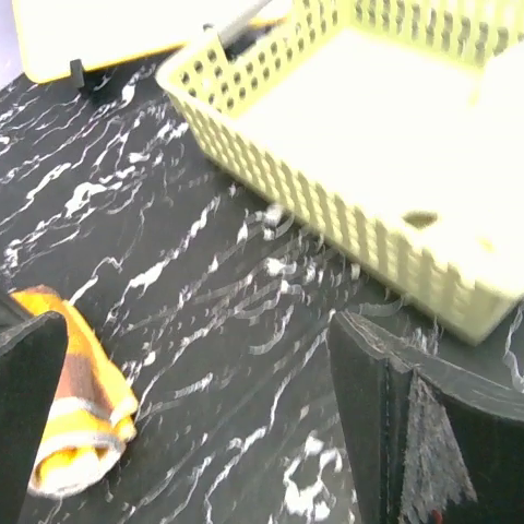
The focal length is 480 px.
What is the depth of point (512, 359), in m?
0.26
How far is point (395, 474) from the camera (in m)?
0.10
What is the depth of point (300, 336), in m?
0.30
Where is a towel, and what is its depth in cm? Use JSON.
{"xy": [87, 433], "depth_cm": 26.8}
